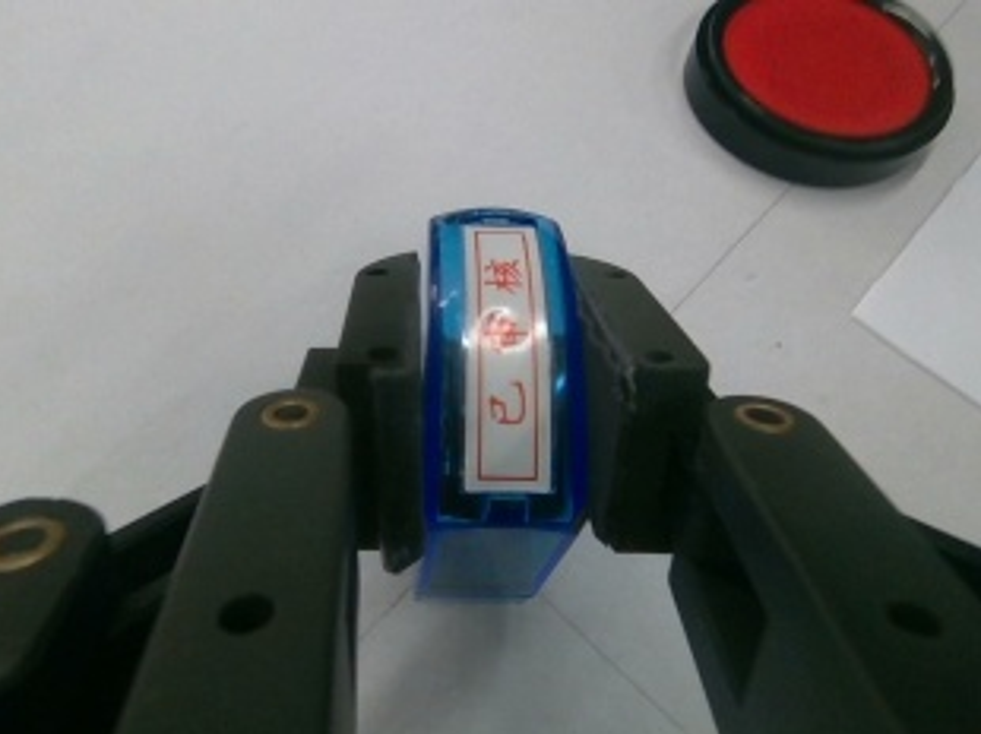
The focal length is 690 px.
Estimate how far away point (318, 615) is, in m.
0.053
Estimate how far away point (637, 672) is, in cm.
13.2
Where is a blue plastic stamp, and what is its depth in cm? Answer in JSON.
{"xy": [504, 419], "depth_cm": 8.4}
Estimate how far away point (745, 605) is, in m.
0.075
